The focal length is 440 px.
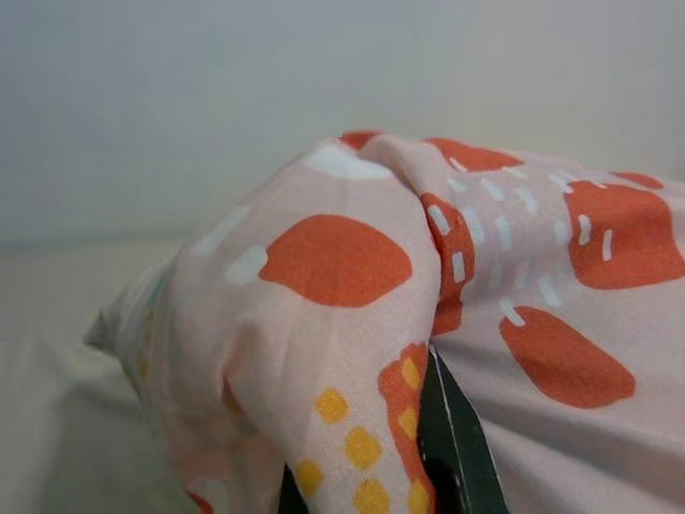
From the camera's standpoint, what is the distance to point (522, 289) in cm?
11.7

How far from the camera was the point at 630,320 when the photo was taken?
4.42 inches

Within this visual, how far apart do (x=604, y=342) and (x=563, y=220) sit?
0.03 metres

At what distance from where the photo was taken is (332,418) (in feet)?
0.20

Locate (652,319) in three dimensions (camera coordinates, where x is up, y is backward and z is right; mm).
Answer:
(-17, -112, 80)

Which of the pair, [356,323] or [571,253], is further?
[571,253]

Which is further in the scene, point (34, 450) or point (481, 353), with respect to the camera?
point (34, 450)

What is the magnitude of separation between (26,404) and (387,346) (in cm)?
62.0

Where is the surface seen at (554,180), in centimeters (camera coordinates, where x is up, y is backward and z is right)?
(2.2, -12.6, 6.2)

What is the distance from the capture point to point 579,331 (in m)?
0.11

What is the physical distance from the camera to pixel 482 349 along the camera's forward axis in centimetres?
10.7

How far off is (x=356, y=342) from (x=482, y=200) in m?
0.06

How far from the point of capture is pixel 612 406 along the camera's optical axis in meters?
0.10

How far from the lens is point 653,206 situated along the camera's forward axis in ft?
0.40

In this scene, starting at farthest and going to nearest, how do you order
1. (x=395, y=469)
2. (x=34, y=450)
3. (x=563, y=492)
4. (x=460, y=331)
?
(x=34, y=450) → (x=460, y=331) → (x=563, y=492) → (x=395, y=469)

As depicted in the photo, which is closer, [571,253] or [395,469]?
[395,469]

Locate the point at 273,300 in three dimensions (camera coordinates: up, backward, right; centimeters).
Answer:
(-0.8, -7.6, -1.2)

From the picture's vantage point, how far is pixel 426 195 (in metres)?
0.10

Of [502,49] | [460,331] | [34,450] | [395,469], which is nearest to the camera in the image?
[395,469]

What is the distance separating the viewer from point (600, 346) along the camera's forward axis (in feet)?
0.36

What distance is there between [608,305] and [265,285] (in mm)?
93

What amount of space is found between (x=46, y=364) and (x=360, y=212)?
2.106 ft
